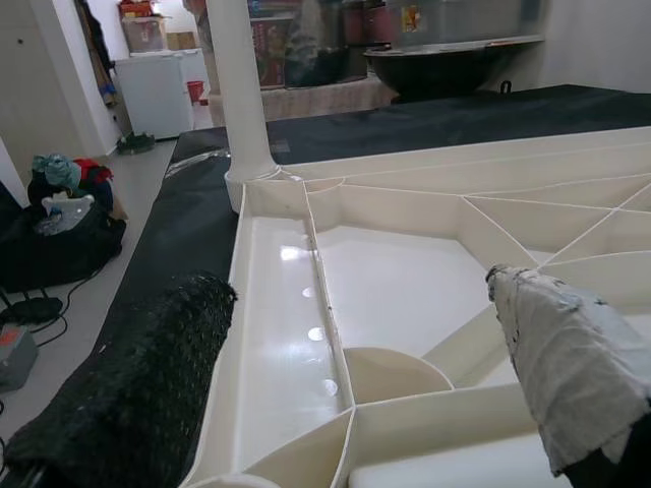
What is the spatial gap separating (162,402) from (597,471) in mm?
67

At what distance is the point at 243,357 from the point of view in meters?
0.21

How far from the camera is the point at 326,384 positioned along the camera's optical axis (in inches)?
7.62

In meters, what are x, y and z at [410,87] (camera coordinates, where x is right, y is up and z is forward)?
(0.185, 0.373, 0.990)

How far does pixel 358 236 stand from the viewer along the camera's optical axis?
32.7 cm

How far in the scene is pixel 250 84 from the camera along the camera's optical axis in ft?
1.19

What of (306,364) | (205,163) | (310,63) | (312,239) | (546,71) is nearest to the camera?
(306,364)

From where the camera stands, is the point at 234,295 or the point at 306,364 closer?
the point at 234,295

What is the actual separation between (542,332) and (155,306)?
2.84 inches

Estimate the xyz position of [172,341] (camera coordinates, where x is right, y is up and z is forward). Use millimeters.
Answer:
(-29, -18, 74)

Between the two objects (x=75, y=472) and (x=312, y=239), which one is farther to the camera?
(x=312, y=239)

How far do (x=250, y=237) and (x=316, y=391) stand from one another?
0.17 meters

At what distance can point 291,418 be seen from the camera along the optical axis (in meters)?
0.18

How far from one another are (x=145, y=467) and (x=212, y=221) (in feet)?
1.08

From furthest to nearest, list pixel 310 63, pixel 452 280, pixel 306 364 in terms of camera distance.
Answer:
pixel 310 63 > pixel 452 280 > pixel 306 364

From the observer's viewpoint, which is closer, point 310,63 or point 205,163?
point 205,163

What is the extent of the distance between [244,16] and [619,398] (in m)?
0.37

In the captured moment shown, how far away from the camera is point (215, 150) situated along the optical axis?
59.5 cm

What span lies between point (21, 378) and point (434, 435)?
1.37 meters

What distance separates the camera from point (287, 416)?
0.589 feet

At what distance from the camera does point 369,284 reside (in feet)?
0.87

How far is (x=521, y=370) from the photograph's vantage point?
82mm

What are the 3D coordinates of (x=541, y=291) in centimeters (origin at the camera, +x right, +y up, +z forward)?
(3.9, -0.9, 7.7)
